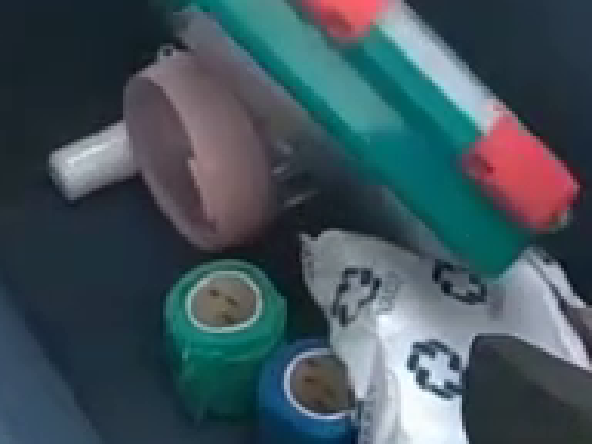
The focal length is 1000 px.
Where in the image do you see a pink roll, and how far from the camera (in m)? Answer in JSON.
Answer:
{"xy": [198, 149], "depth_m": 0.408}

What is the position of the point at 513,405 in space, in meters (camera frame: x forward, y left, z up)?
(0.099, -0.020, -0.017)

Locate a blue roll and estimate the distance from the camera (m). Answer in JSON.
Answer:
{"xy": [303, 399], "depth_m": 0.384}

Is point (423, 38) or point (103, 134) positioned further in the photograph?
point (103, 134)

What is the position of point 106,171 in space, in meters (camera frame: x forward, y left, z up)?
(0.493, 0.095, 0.025)

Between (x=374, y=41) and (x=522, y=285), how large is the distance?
14.2 cm

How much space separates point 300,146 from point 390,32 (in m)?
0.112

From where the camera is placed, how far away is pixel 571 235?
1.413 feet

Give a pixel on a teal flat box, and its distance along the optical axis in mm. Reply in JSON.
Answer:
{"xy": [353, 75], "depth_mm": 318}

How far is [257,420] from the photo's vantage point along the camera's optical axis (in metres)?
0.403

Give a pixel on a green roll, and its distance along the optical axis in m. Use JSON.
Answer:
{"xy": [220, 328], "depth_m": 0.401}

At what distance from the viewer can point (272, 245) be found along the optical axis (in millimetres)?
466

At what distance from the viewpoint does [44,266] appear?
47.6cm

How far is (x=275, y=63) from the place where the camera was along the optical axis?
0.314m

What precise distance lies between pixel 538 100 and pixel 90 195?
0.720 feet

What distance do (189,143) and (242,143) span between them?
2.7 centimetres

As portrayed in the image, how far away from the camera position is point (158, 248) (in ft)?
1.597

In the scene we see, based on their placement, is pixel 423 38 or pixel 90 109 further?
pixel 90 109

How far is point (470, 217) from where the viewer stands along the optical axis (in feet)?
1.113

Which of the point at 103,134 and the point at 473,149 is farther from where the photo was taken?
the point at 103,134

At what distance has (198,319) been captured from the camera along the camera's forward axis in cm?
40.8
